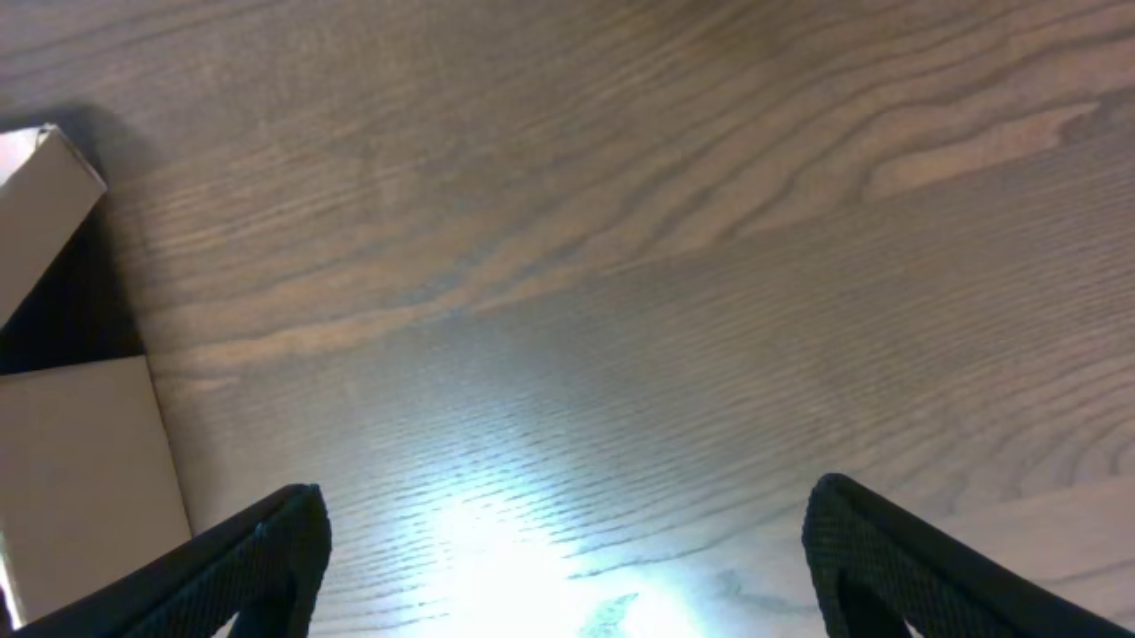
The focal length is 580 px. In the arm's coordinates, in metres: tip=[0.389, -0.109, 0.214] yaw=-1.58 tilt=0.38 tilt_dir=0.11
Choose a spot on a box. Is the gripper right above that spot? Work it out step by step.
Box: pixel (93, 513)
Spot straight below the gripper: (583, 358)
Error right in the image ≈ -0.239 m
Error up in the image ≈ -0.071 m
Image right, in the arm's axes = (cos(yaw), sin(yaw)) = (cos(-1.58), sin(-1.58)) = (-0.009, -1.000)
Image up, in the arm's axes = (-sin(yaw), cos(yaw)) = (1.000, -0.009)
Move = error right × image right + error up × image up = -0.239 × (-0.009, -1.000) + (-0.071) × (1.000, -0.009) = (-0.069, 0.240) m
Goal = tip + move = (0.389, -0.109) + (-0.069, 0.240) = (0.320, 0.131) m
Distance to move = √((-0.069)² + 0.240²) = 0.250 m
Lined up (within 0.02 m)? 0.250 ≥ 0.02, so no
